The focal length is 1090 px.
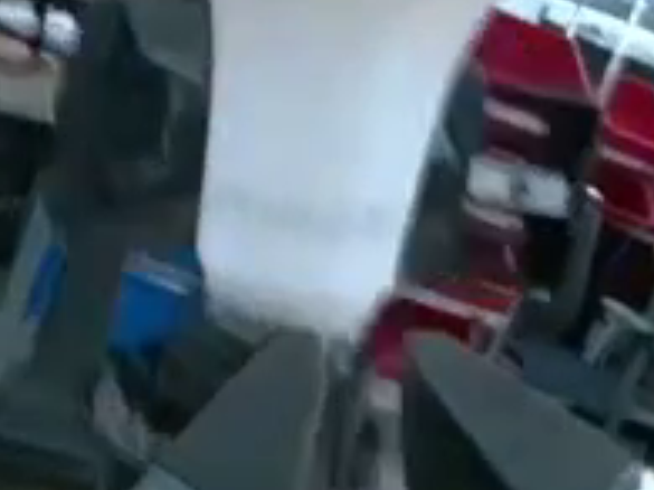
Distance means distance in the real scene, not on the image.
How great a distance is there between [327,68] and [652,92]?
4182mm

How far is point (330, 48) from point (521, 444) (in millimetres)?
84

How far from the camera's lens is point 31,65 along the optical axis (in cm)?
27.7

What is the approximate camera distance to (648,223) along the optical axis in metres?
4.112

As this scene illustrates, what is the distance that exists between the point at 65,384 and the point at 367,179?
45.3 centimetres

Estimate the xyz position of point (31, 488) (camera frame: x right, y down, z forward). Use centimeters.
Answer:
(-16.2, 13.2, 58.7)

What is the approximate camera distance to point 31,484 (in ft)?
1.925

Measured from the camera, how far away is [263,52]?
0.153 meters

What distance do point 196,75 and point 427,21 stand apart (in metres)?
0.121

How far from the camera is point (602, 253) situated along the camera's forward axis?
4104 millimetres

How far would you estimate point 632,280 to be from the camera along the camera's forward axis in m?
4.127

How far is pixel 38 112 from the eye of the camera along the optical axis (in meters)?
0.277

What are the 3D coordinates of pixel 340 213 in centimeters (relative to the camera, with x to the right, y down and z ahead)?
(0.2, -0.5, 16.1)

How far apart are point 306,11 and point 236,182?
29 mm

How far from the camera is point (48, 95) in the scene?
0.908ft

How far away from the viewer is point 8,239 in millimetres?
2861

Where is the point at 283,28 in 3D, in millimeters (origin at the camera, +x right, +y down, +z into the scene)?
(-6, -31, 151)
